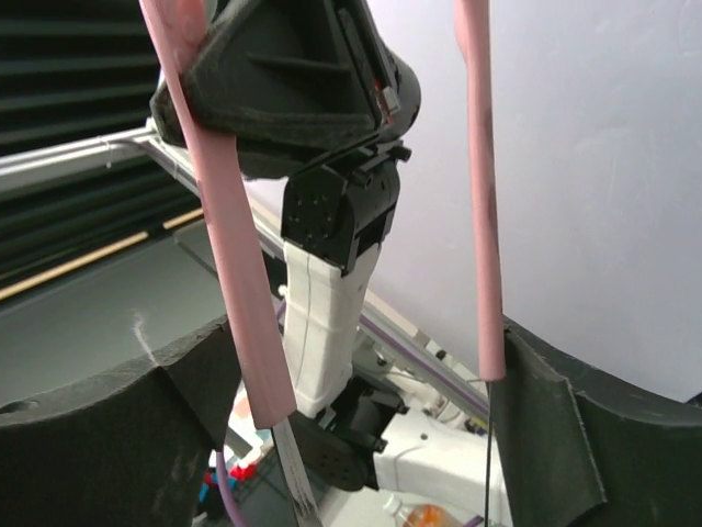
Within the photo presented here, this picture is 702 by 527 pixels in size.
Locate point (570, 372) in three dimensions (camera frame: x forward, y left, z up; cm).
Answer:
(9.0, -4.3, -2.2)

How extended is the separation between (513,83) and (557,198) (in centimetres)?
14.6

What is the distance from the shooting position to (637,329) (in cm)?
57.9

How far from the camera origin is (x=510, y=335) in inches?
4.69

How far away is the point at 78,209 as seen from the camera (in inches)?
138.01

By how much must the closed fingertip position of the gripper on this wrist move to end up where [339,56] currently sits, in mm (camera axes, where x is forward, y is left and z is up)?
(37, 7, 100)

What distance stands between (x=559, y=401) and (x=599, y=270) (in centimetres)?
56.5

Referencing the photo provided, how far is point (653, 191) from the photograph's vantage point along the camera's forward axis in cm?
50.8

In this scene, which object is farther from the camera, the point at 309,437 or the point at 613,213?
the point at 613,213

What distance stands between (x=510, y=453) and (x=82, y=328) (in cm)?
375.4

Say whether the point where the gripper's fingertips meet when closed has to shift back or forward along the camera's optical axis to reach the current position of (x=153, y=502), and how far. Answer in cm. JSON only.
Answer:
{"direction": "back", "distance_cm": 5.9}

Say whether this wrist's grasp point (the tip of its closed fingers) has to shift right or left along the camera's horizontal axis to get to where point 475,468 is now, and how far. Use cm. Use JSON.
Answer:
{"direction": "right", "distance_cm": 10.0}

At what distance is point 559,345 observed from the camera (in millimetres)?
645

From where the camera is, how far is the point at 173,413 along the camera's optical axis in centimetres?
9.9

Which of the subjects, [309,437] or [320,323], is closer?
[320,323]

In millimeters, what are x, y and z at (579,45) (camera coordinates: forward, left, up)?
(490, -244, 232)

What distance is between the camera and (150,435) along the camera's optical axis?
9.0 cm

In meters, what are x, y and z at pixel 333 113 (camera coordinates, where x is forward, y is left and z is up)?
(0.188, 0.006, 0.059)

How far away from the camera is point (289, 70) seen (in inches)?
6.57

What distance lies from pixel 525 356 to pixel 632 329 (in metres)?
0.583

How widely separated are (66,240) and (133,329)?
0.791 meters

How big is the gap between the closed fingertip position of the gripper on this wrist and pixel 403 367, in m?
0.609

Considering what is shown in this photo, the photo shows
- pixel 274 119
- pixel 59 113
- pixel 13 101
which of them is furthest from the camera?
pixel 59 113

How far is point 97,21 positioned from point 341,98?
325.8 centimetres

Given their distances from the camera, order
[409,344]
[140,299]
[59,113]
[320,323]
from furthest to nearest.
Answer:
[140,299] > [59,113] > [409,344] > [320,323]

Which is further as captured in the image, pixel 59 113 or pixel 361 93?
pixel 59 113

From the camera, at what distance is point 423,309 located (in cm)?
74.5
